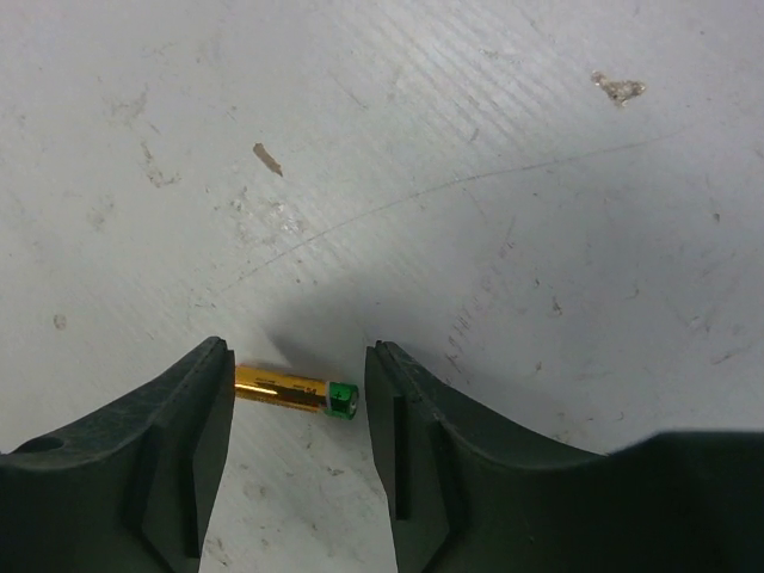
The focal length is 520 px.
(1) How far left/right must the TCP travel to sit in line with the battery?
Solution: right 0.4 centimeters
